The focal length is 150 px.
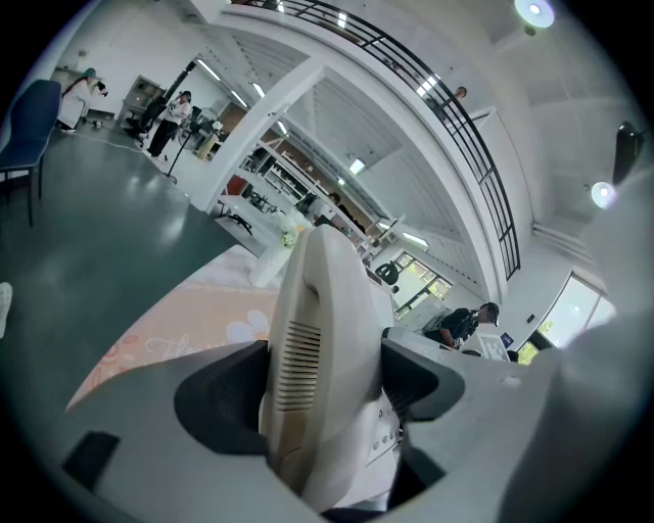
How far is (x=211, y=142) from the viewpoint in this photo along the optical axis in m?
3.431

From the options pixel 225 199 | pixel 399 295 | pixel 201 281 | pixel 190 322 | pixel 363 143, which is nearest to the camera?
pixel 190 322

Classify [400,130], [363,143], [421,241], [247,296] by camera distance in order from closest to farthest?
[247,296] < [400,130] < [363,143] < [421,241]

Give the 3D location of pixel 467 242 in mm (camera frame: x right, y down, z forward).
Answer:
(2256, -333, 1926)

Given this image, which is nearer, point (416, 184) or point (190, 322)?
point (190, 322)

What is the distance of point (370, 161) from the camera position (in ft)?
9.882

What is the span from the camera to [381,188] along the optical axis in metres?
3.609

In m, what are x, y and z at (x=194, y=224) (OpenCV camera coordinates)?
(-1.465, -0.444, 1.409)

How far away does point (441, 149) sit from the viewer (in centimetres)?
135.8

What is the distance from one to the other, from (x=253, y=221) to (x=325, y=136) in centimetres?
336.6

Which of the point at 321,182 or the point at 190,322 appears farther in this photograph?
the point at 321,182

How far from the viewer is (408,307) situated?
15.123 ft

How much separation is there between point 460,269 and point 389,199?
2.681 meters

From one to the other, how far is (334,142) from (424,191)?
259.2cm

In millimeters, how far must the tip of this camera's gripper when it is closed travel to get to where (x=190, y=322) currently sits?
318

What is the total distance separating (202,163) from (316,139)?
4.535 m

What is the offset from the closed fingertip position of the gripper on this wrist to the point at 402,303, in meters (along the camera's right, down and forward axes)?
(2.629, 1.330, 4.767)

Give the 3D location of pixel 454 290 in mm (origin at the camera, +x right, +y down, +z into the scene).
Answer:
(3425, 719, 3369)

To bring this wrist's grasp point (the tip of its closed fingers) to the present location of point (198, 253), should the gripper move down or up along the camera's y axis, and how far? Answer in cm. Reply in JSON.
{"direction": "up", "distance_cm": 14.3}

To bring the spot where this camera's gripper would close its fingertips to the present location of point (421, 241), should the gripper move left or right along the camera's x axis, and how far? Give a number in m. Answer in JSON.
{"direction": "right", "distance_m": 2.439}

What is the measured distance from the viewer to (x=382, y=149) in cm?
233.6

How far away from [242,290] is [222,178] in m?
1.836

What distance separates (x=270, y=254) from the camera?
1.440 ft

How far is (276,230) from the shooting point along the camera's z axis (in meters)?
2.183

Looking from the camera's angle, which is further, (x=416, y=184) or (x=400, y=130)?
(x=416, y=184)

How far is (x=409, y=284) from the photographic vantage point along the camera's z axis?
16.677 feet

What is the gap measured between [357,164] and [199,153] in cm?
497.5
